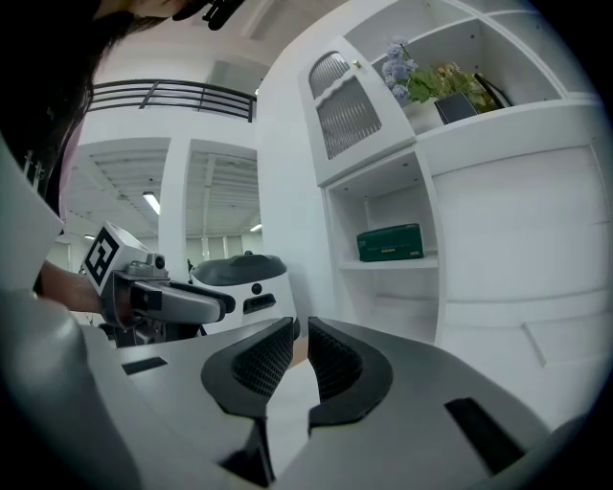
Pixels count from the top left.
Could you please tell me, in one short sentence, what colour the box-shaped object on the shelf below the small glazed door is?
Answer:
It is dark green.
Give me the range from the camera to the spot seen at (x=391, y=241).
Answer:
Approximately 31.4 centimetres.
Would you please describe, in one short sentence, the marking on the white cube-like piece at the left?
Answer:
It has a bold black-and-white square marker pattern on it.
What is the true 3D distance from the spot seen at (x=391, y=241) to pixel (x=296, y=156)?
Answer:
Approximately 94.4 centimetres.
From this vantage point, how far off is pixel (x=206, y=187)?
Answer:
Approximately 224.8 centimetres.
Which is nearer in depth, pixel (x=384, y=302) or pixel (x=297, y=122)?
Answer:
Pixel (x=384, y=302).
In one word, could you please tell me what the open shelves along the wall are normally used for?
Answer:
Storage
